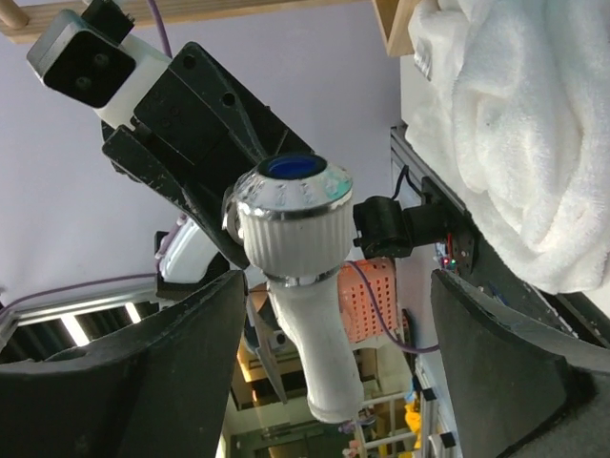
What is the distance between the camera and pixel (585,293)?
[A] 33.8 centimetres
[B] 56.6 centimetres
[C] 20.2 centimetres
A
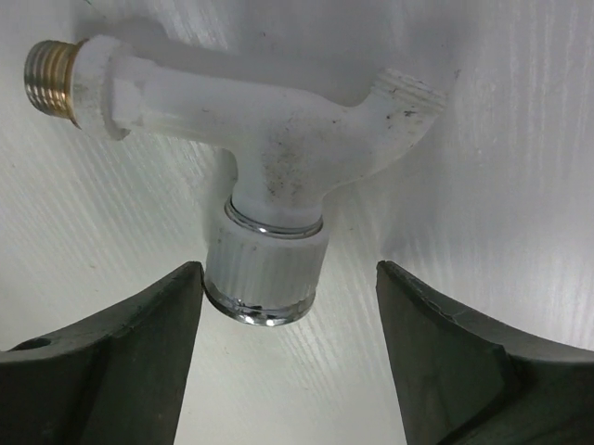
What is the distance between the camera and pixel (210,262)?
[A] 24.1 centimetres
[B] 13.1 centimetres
B
